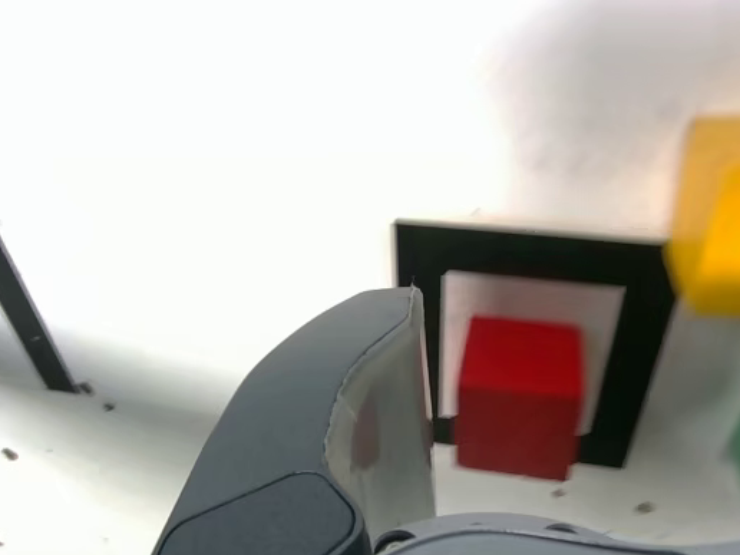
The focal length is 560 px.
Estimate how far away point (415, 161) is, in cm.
17.6
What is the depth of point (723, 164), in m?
0.126
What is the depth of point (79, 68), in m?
0.181
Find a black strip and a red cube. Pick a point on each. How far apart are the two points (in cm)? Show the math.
Black strip: at (55, 369), depth ≈ 27.6 cm
Red cube: at (521, 379), depth ≈ 17.7 cm
Offset in the image plane ≈ 21.2 cm
Depth offset = 27.6 − 17.7 = 9.9 cm
Distance = √(offset in the image plane² + depth offset²) = √(21.2² + 9.9²) = 23.4 cm
